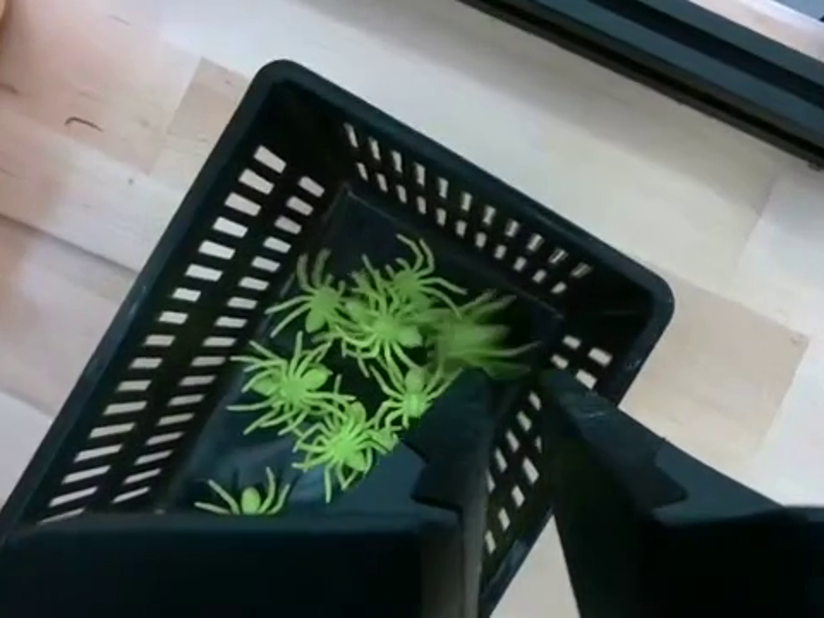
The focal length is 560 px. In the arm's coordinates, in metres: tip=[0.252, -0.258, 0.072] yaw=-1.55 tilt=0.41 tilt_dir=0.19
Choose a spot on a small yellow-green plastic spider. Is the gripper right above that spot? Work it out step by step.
Small yellow-green plastic spider: at (287, 380)
Spot straight below the gripper: (521, 375)
Error right in the picture ≈ -0.074 m
Error up in the picture ≈ -0.001 m
Picture right, in the arm's axes = (cos(yaw), sin(yaw)) = (cos(-1.55), sin(-1.55)) = (0.021, -1.000)
Picture up, in the arm's axes = (-sin(yaw), cos(yaw)) = (1.000, 0.021)
Move = error right × picture right + error up × picture up = -0.074 × (0.021, -1.000) + (-0.001) × (1.000, 0.021) = (-0.003, 0.074) m
Goal = tip + move = (0.252, -0.258) + (-0.003, 0.074) = (0.249, -0.184) m
Length of the move = √((-0.003)² + 0.074²) = 0.074 m
Lined up (within 0.02 m)? 0.074 ≥ 0.02, so no
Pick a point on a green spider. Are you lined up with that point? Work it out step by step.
Green spider: at (316, 302)
Spot straight below the gripper: (521, 375)
Error right in the picture ≈ -0.065 m
Error up in the picture ≈ 0.022 m
Picture right, in the arm's axes = (cos(yaw), sin(yaw)) = (cos(-1.55), sin(-1.55)) = (0.021, -1.000)
Picture up, in the arm's axes = (-sin(yaw), cos(yaw)) = (1.000, 0.021)
Move = error right × picture right + error up × picture up = -0.065 × (0.021, -1.000) + 0.022 × (1.000, 0.021) = (0.021, 0.065) m
Goal = tip + move = (0.252, -0.258) + (0.021, 0.065) = (0.273, -0.193) m
Length of the move = √(0.021² + 0.065²) = 0.068 m
Lined up (within 0.02 m)? 0.068 ≥ 0.02, so no
